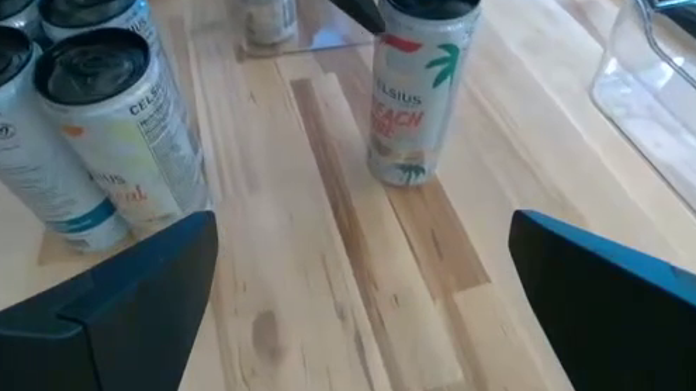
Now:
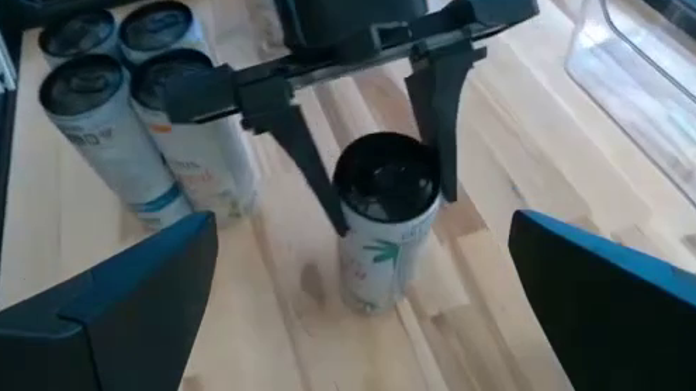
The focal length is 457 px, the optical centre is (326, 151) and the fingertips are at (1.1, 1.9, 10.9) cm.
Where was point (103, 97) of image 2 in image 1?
out of view
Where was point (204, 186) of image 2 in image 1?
[137, 206]
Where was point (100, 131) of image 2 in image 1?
out of view
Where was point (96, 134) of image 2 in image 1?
out of view
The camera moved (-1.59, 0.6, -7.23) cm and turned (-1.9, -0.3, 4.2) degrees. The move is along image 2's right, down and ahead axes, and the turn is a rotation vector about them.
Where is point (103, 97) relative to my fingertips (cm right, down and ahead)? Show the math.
Same point in image 1: out of view, so can't triangulate
Depth by eye ≈ 28.4 cm
Right of the camera ≈ -14.0 cm
Down from the camera ≈ -3.3 cm
From the fingertips = (right, down, depth) − fingertips = (-14.0, -3.3, 28.4) − (1.1, 1.9, 10.9) = (-15.1, -5.2, 17.5) cm
Between the fingers? no
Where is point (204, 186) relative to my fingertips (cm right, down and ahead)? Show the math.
Same point in image 1: (137, 206)
Lens distortion: small
With the camera's turn undone = (137, 206) rotated by (1.9, 0.3, -4.2) degrees = (144, 204)
Shift in x = 144 − 204 = -60 px
Pixels from centre = 144 − 326 = -182 px
Depth = (focal length × move right − pixels from centre × move ahead) ÷ shift = (457 × (-1.59) − (-182) × (-7.23)) ÷ (-60) = (-726.63 − 1315.86) ÷ (-60) = -2042.49 ÷ (-60) = 34.0 cm
Right of the camera = (x − centre x) × depth ÷ focal length = (204 − 326) × 34.0 ÷ 457 = -9.1 cm
Down from the camera = (y − centre y) × depth ÷ focal length = (186 − 151) × 34.0 ÷ 457 = 2.6 cm
From the fingertips = (right, down, depth) − fingertips = (-9.1, 2.6, 34.0) − (1.1, 1.9, 10.9) = (-10.2, 0.7, 23.1) cm
Between the fingers? no
